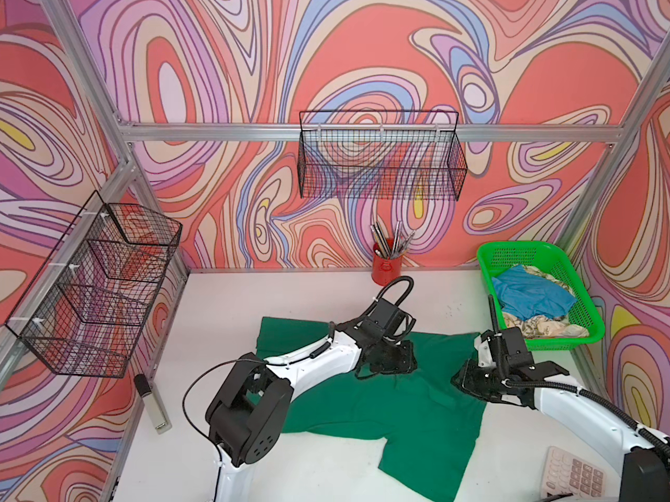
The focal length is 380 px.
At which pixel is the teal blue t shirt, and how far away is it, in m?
(522, 293), 1.110 m
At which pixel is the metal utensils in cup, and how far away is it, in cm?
(388, 248), 117.6 cm
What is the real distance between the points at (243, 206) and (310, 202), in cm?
19.5
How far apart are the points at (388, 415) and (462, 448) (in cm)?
18.0
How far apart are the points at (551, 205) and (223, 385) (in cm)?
103.9
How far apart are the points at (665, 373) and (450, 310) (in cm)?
51.5
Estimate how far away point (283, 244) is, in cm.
121.1
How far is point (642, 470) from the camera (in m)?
0.425
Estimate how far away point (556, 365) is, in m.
0.650
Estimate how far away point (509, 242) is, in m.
1.213
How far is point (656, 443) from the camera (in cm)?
45.9
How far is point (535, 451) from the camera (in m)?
0.864
